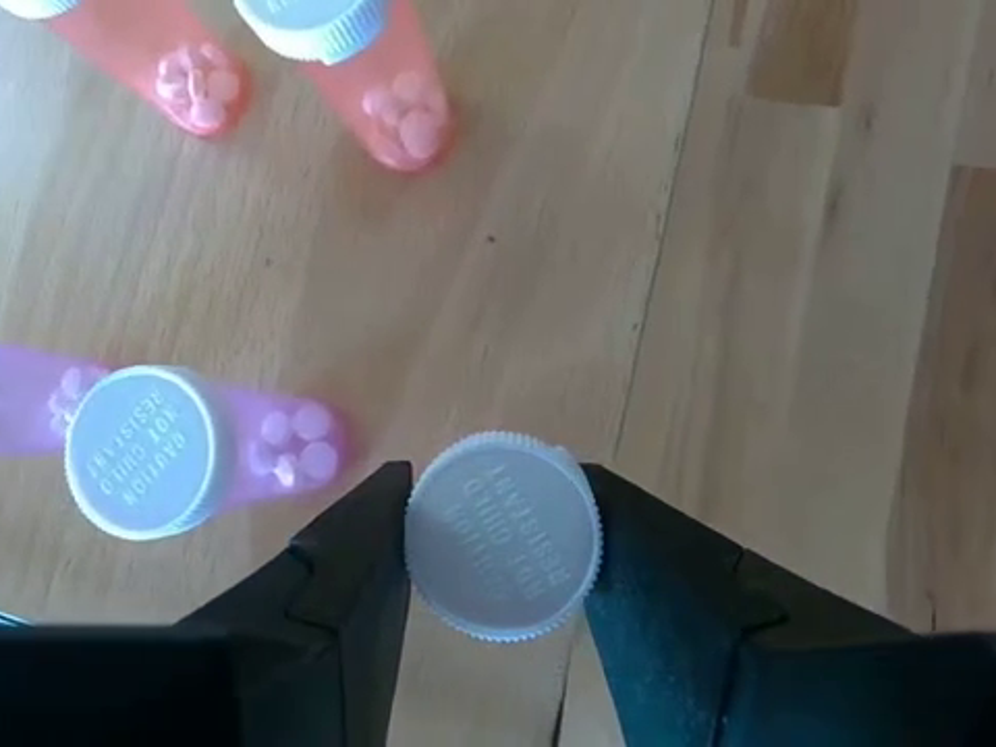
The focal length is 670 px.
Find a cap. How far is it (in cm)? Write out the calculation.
Location: (505, 540)
Edges: (503, 432), (503, 640)
Size in pixels = 640 - 432 = 208 px
Actual size: about 2.7 cm
Depth = focal length * actual size / size in pixels = 670 * 2.7 / 208 = 8.7 cm
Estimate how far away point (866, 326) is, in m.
0.27
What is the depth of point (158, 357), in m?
0.17
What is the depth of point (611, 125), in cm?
15.0
